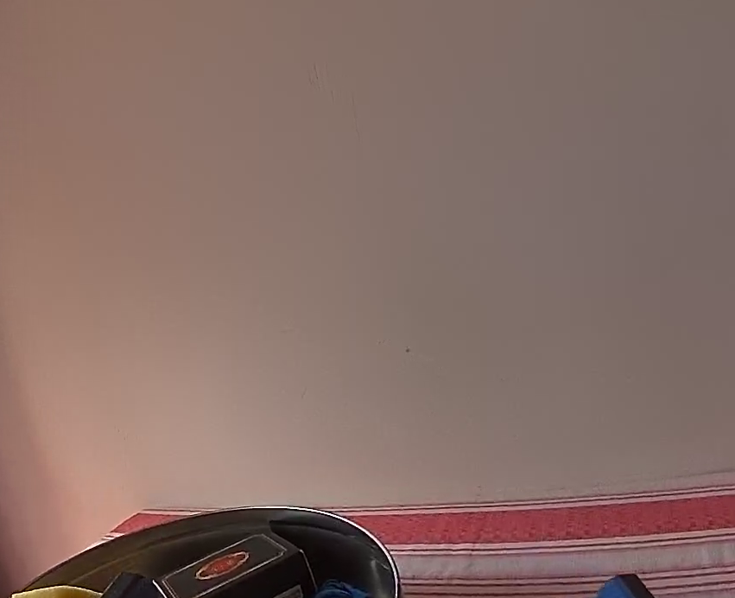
(1) Quick one: depth of the spot at pixel <516, 546>? Round it. Tell me briefly.
Solution: Roughly 0.33 meters from the viewpoint.
(2) From the camera's viewpoint, is the spot at pixel <583, 547> closer in than the spot at pixel <592, 166>? (Y/N)
Solution: Y.
(3) What's the depth to the spot at pixel <662, 561>? Round it. Tell me briefly.
Solution: Maybe 0.27 meters.
(4) distance from the spot at pixel <516, 546> to the spot at pixel <514, 582>? Round it. Tell me briefly.
Solution: approx 0.05 meters
(5) Check whether the distance from the camera to the spot at pixel <514, 582> is below 0.6 meters. (Y/N)
Solution: Y.
(6) From the camera, how far is the spot at pixel <24, 432>? Round it. Tell me briefly.
Solution: About 0.61 meters from the camera.
